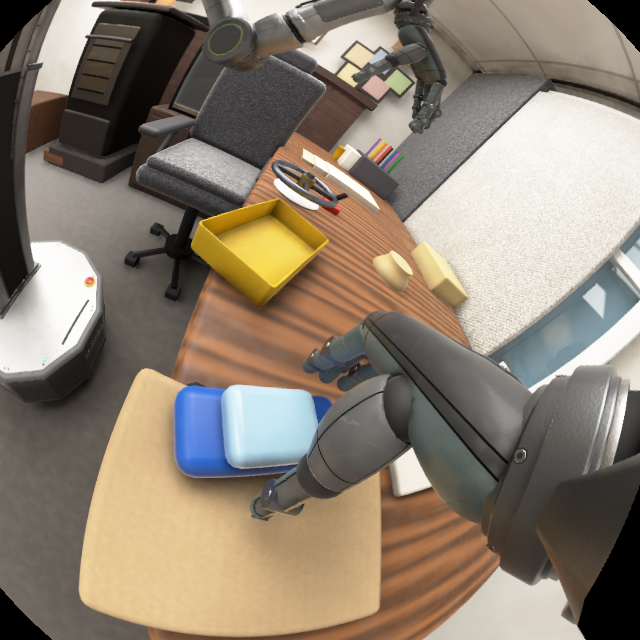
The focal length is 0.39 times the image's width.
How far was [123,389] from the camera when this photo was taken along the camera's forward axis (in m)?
0.722

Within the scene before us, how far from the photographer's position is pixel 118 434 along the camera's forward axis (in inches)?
5.08

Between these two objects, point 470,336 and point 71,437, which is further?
point 470,336

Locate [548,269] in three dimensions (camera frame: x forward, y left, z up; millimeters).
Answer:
(668, -876, 194)

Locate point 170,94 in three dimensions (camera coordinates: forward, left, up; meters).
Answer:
(1.447, 1.482, 2.236)

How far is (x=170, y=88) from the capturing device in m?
1.395

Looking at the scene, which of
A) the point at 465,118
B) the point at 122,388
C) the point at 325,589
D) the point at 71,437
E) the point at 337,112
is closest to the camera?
the point at 325,589

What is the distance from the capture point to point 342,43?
4.337 feet

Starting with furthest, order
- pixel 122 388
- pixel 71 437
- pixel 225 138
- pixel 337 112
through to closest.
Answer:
1. pixel 337 112
2. pixel 225 138
3. pixel 122 388
4. pixel 71 437

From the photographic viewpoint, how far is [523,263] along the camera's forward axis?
774 mm

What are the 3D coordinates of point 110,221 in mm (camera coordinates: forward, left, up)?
(1035, 1232, 579)

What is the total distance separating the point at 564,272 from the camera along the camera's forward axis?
1.979 feet

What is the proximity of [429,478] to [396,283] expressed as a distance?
0.653 meters

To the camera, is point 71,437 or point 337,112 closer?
point 71,437

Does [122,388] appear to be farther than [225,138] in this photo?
No

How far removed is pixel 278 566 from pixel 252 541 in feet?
0.108

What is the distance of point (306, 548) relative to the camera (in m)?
0.153

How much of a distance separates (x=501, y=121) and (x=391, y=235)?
1235 mm

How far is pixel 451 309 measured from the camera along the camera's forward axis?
100.2 centimetres

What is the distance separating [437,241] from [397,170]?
41.51 inches

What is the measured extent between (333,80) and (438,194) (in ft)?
4.985

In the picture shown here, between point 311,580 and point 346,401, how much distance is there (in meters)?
0.198

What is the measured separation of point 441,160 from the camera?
138.7 cm
